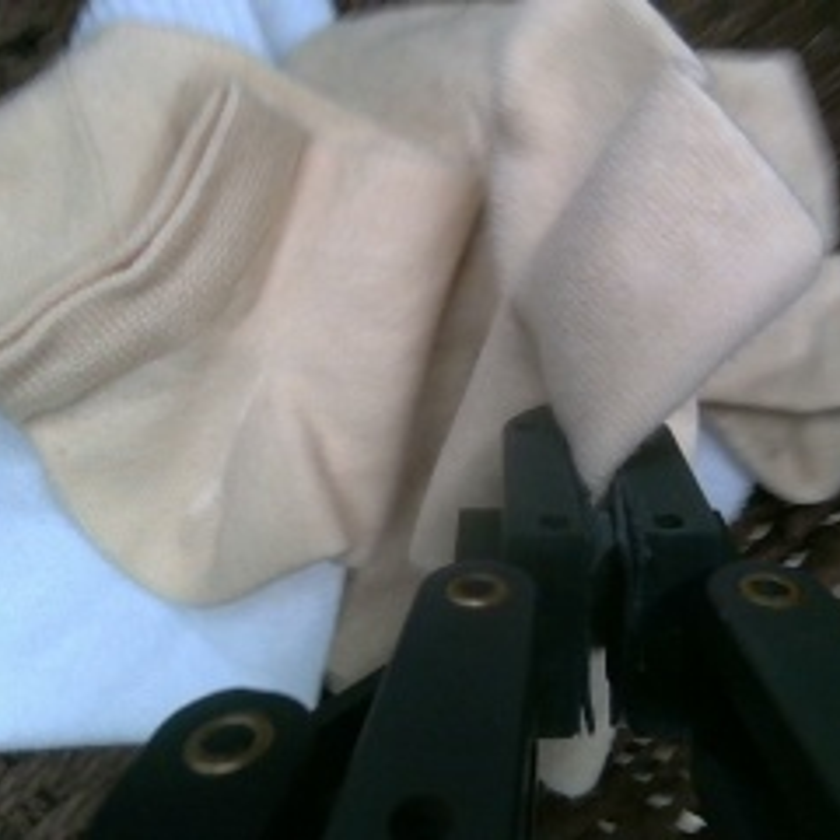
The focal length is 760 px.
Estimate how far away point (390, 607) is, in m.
0.17
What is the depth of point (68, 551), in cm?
15.1
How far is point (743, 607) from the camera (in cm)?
7.0
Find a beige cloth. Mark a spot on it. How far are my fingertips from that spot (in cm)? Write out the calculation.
Where the fingertips would meet: pixel (576, 463), depth ≈ 11.2 cm
Beige cloth: pixel (211, 271), depth ≈ 13.6 cm
Ahead = object depth − fingertip depth = 13.6 − 11.2 = 2.4 cm
Right of the fingertips ≈ -6.4 cm
Down from the fingertips ≈ -3.3 cm
Total distance = √(ahead² + right² + down²) = √(2.4² + (-6.4)² + (-3.3)²) = 7.6 cm
